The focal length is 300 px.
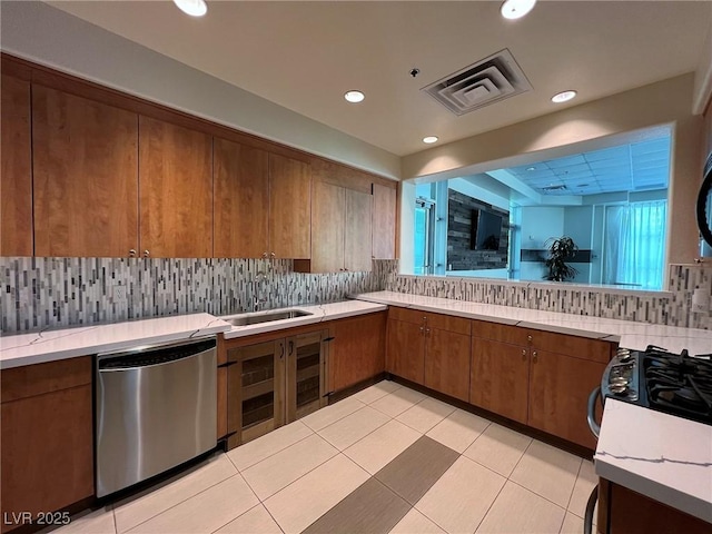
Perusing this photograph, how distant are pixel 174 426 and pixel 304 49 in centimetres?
249

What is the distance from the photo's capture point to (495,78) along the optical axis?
2.12 m

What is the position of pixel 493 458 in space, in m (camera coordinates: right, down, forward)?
(0.97, 1.36, 2.13)

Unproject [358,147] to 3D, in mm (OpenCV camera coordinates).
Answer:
(31, -1330, 3348)

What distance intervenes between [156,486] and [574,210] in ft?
28.1

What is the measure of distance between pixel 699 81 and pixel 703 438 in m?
2.26

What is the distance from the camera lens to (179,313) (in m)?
2.43

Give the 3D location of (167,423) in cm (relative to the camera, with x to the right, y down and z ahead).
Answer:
(-116, 96, 185)

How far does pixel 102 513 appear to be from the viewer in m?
1.64

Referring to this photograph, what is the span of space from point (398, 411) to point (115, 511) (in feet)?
6.71

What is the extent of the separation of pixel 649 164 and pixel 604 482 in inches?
229

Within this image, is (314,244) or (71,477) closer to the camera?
(71,477)

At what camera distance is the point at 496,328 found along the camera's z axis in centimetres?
251

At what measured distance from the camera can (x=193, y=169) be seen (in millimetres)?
2176

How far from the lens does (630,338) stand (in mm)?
1876

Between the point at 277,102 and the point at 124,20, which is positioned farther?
the point at 277,102

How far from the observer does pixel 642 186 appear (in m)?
5.98

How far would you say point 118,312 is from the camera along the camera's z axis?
215 centimetres

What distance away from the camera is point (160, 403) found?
1813 mm

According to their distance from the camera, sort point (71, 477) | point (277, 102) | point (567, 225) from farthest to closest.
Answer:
point (567, 225) → point (277, 102) → point (71, 477)

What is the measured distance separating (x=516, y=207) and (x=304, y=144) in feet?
21.1

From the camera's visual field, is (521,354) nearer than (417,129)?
Yes

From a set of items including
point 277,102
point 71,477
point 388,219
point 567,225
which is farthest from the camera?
point 567,225
